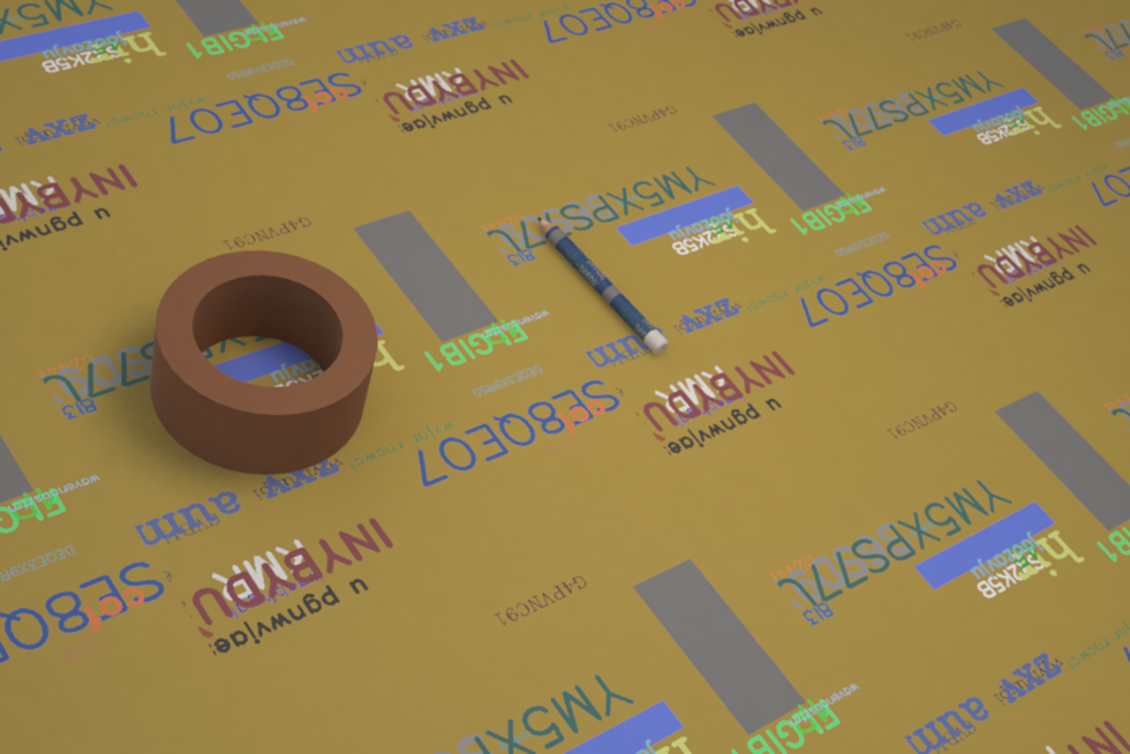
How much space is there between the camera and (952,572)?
0.961 meters

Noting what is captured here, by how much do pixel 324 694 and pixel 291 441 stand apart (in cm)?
13.2

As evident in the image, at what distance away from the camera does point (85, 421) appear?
893mm

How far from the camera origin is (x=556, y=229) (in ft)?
3.451

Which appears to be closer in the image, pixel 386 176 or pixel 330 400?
pixel 330 400

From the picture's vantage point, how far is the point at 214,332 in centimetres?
93.7

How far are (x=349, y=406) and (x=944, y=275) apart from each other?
0.425 metres

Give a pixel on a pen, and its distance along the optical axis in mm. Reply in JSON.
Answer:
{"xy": [605, 288], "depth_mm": 1030}

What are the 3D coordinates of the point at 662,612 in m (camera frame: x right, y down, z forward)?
(0.050, 0.120, 0.898)

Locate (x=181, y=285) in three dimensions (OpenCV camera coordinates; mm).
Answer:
(-196, -47, 903)

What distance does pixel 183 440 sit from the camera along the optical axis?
0.893 meters

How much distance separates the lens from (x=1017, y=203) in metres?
1.188

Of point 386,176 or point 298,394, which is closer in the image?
point 298,394

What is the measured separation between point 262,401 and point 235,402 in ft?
0.044

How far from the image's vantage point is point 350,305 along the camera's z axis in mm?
921

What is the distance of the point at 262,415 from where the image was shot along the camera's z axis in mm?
862

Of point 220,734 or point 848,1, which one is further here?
point 848,1

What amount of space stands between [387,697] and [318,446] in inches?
5.51
